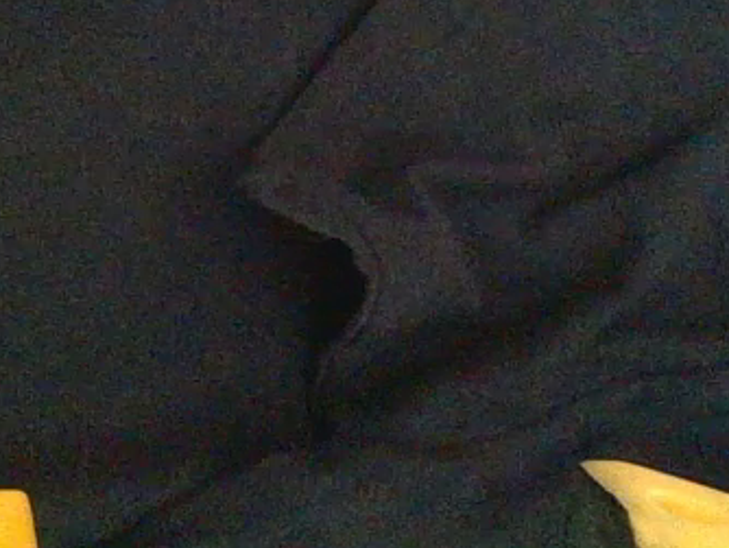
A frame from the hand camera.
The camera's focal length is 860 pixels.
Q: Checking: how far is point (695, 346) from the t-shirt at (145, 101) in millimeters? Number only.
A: 191
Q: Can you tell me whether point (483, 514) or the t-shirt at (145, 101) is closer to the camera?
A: t-shirt at (145, 101)
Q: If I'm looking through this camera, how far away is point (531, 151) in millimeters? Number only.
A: 260
